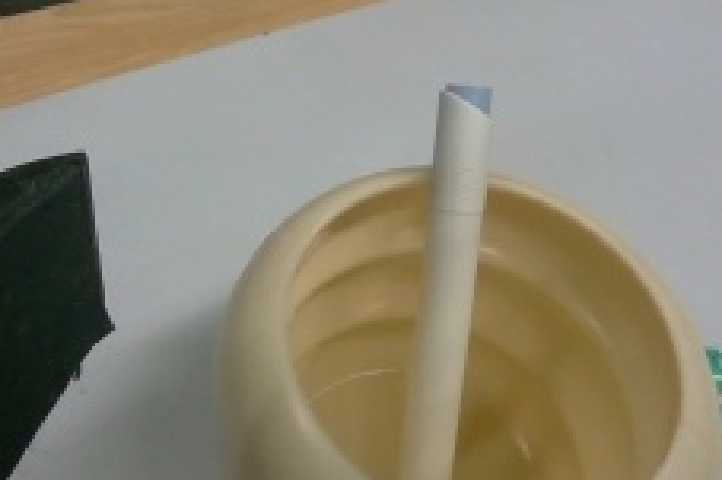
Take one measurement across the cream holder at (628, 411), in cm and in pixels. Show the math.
Actual size ≈ 9.4 cm
Edges: (221, 352), (701, 352)
Apparent size = 701 - 221 = 480 px
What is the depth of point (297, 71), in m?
0.338
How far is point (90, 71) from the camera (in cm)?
34.8
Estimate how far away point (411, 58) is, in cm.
35.8
